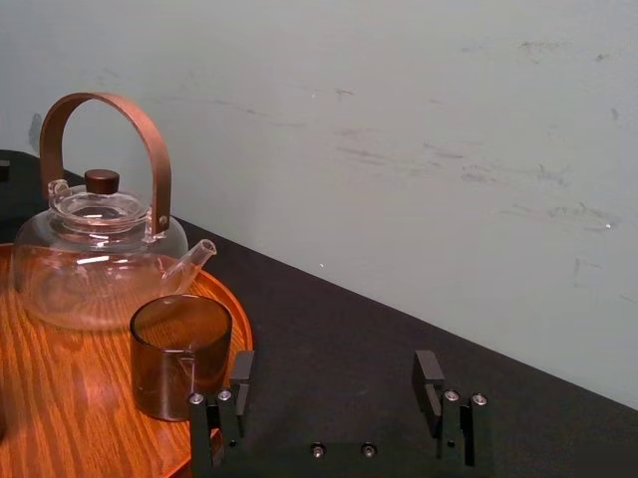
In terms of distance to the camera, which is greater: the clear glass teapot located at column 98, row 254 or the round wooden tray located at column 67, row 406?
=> clear glass teapot
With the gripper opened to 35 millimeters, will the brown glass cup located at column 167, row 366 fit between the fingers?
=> no
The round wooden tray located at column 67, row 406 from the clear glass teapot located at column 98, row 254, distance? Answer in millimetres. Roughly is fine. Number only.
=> 111
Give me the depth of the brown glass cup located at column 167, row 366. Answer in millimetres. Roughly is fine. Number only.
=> 232
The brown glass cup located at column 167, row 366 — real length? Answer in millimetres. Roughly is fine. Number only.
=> 83
